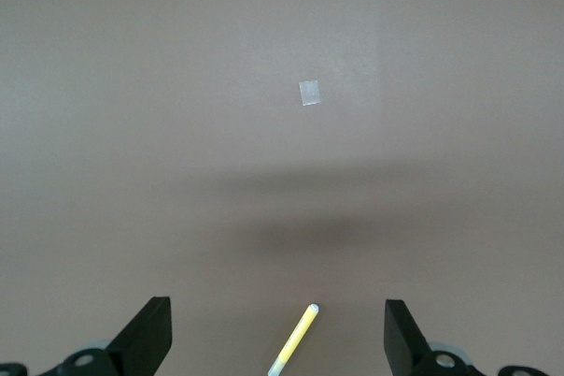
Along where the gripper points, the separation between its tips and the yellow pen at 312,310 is 33.2 cm.
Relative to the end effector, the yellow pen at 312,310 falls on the right.
